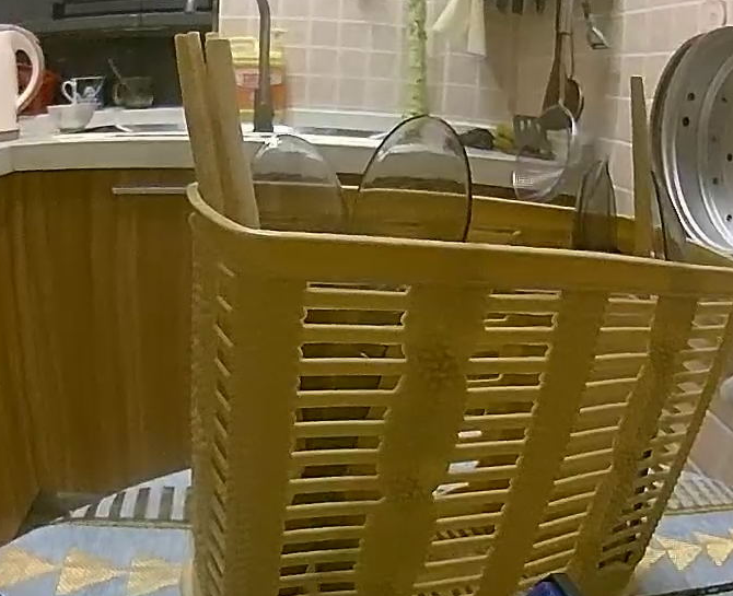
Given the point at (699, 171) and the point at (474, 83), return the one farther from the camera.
point at (474, 83)
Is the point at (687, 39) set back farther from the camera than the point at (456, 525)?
Yes
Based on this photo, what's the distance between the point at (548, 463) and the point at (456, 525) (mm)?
34
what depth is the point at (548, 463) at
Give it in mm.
196
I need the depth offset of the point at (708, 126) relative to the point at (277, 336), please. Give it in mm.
627
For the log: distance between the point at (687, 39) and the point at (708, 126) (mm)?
165
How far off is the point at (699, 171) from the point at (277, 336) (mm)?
813
